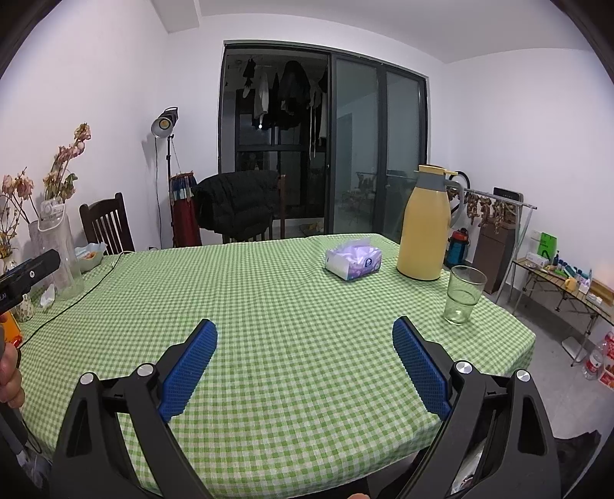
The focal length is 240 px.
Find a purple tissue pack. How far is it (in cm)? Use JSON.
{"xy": [355, 258], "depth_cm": 57.7}
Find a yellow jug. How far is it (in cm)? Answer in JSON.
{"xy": [427, 220], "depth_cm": 54.0}
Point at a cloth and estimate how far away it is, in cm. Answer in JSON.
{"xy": [237, 205], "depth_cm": 118.7}
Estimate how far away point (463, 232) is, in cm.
228.3
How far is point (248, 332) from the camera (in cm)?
39.5
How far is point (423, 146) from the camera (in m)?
2.336
